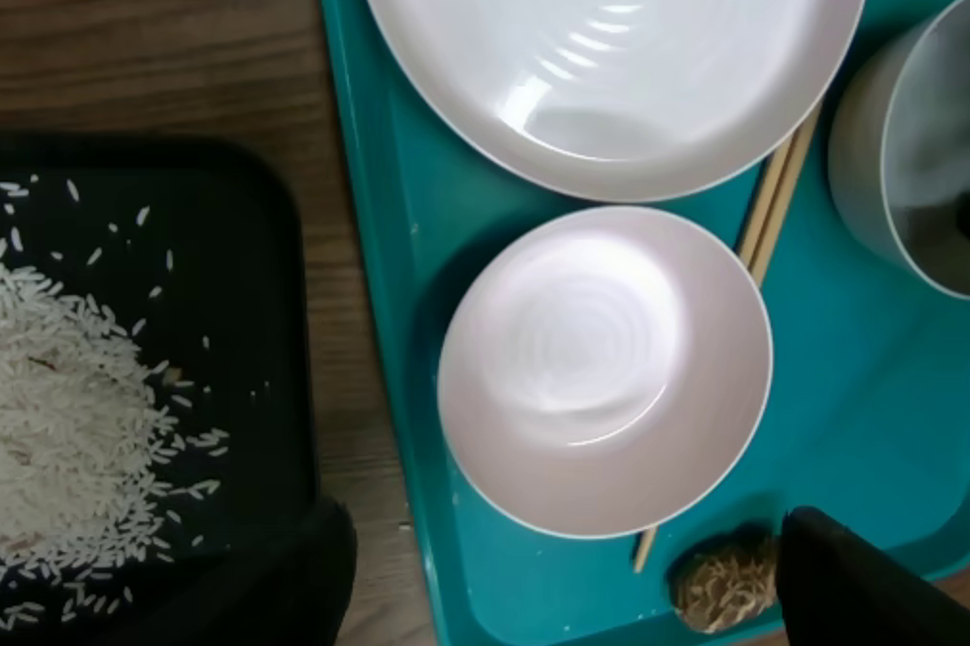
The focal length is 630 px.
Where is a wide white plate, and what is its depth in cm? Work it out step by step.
Pixel: (616, 60)
Opposite edges: (411, 83), (829, 83)
Span in the image = 829 − 411 = 418 px
True span ≈ 15.5 cm
Distance from the camera = focal length × true span ÷ span in the image = 630 × 15.5 ÷ 418 = 23.4 cm
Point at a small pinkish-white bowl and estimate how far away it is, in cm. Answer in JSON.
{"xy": [602, 367], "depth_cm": 25.4}
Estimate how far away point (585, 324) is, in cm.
24.7
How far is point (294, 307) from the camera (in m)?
0.226
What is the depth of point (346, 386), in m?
0.239
